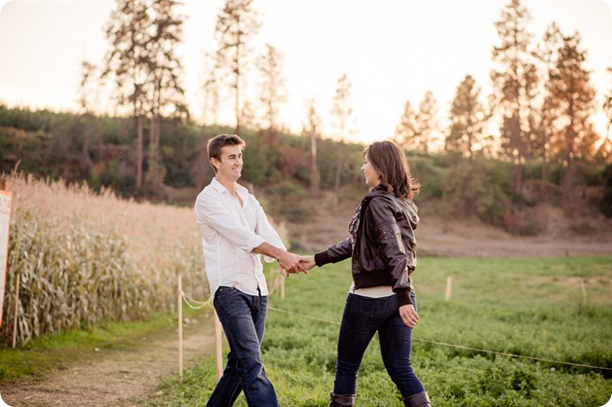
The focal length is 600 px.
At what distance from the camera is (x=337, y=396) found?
3479mm

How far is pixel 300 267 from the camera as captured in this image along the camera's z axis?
422 cm

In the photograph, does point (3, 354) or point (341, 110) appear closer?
point (3, 354)

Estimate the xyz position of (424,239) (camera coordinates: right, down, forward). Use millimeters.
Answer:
(7456, 2240, 38094)

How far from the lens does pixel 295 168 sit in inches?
1609

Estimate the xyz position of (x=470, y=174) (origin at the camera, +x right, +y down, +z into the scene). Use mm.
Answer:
(11078, -1940, 40812)

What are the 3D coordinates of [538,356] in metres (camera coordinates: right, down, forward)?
(2.84, 1.87, 7.39)

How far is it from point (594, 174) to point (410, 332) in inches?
1652

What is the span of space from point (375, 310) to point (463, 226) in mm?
37696

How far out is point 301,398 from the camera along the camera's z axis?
4945 millimetres

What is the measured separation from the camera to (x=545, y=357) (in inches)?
289

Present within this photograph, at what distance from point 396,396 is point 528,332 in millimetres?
5271

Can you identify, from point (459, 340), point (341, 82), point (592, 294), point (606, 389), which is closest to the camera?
point (606, 389)

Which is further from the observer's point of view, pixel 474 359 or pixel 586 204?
pixel 586 204

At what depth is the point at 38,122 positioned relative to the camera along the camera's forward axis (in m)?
26.5

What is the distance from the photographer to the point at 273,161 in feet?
129

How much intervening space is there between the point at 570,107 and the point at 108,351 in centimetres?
3731

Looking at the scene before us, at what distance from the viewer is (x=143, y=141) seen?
106 feet

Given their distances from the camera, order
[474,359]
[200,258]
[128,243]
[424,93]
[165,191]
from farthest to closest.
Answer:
[424,93] → [165,191] → [200,258] → [128,243] → [474,359]

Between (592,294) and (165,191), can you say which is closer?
(592,294)

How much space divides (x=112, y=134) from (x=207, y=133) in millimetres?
6244

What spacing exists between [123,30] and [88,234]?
2020cm

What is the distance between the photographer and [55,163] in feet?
91.0
